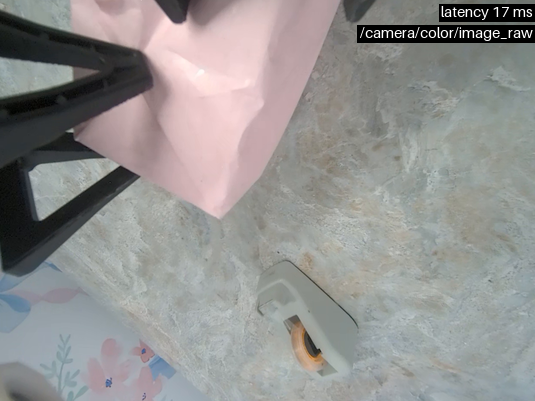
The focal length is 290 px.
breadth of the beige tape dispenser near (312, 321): 60 mm
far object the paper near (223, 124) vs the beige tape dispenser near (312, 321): The beige tape dispenser
